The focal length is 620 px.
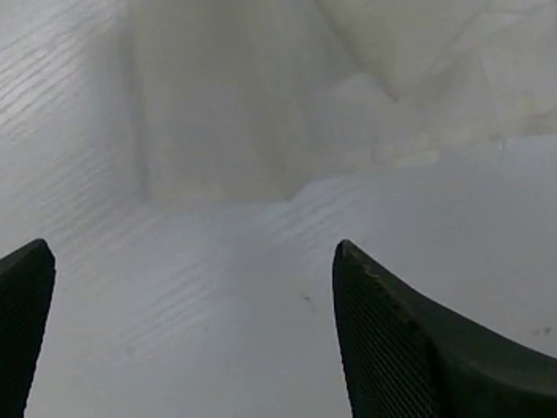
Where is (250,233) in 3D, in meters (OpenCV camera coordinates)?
(-0.012, 0.010, 0.271)

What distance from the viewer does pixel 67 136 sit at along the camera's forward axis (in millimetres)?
242

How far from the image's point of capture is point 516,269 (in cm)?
30.1

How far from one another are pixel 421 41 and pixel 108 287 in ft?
0.55

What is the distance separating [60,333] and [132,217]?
6.4 centimetres

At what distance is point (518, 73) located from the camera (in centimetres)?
26.7

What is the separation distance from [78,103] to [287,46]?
8.6 cm

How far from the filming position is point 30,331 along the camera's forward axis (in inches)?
4.95

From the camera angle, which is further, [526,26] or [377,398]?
[526,26]

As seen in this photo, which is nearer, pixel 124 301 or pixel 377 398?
pixel 377 398

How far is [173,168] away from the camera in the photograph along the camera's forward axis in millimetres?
255

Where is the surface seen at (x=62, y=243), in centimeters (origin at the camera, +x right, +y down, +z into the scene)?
(-9.2, 1.5, 25.7)

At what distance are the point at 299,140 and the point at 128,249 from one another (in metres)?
0.09

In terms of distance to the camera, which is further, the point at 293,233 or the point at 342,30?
the point at 293,233

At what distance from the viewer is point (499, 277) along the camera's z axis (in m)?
0.30

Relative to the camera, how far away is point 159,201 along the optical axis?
0.26 metres

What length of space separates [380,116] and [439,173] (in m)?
0.04

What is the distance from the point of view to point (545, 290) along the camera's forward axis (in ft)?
1.01

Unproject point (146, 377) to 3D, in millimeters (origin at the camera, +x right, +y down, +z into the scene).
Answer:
(-62, 78, 287)

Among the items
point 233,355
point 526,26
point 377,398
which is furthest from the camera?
point 233,355

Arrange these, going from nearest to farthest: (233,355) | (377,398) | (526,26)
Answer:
1. (377,398)
2. (526,26)
3. (233,355)

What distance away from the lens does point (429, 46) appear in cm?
25.6

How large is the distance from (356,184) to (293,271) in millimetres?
48
